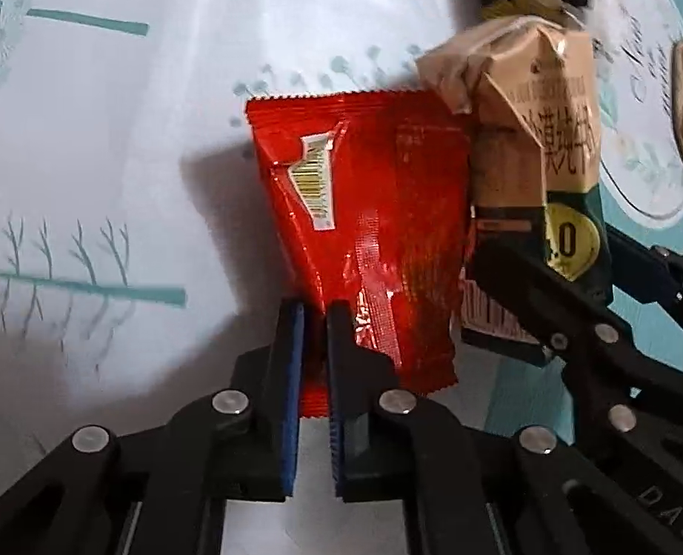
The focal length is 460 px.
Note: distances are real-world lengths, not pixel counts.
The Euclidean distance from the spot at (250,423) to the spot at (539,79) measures 12 cm.
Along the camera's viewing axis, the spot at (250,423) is 8 cm out.
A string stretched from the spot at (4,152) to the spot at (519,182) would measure 16 cm.
